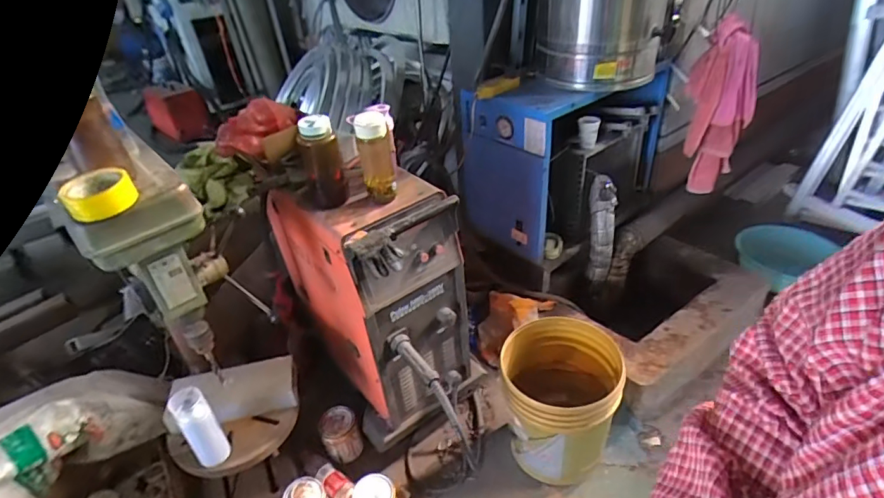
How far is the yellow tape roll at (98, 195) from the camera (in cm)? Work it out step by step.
Edge pixels: (64, 210), (132, 179)
Real span ≈ 12.0 cm
Span in the image = sqrt((132 - 64)^2 + (210 - 179)^2) = 75 px
Focal length ≈ 490 px
Depth = focal length * real span / span in the image = 490 * 12.0 / 75 = 78.4 cm
